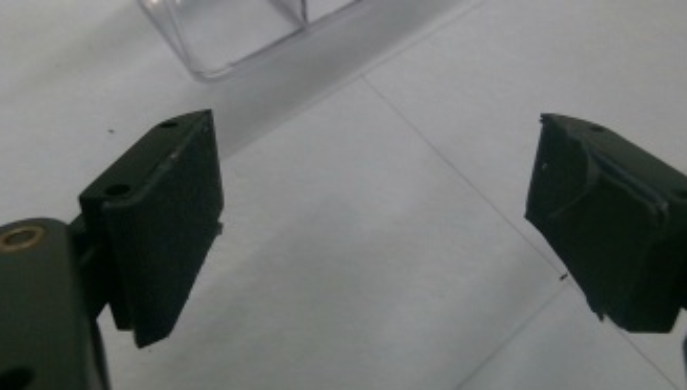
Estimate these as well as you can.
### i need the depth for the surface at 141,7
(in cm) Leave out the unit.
18.0

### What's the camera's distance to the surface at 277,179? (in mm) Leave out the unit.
152

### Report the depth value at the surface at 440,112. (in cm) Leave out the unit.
16.7

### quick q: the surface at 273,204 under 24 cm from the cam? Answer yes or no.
yes

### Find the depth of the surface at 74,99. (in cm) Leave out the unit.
15.8

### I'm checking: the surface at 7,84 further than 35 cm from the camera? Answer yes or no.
no

